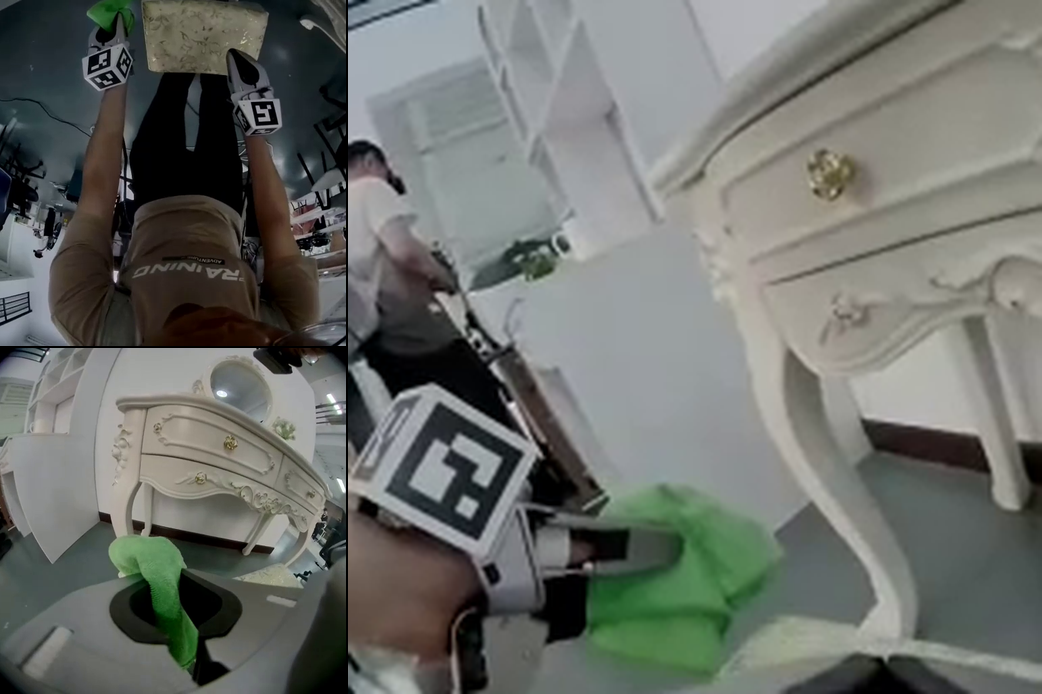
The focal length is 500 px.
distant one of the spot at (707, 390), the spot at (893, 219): the spot at (707, 390)
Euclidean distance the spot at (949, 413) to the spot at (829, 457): 54.7cm
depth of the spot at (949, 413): 99.0cm
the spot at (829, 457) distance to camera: 60.1cm
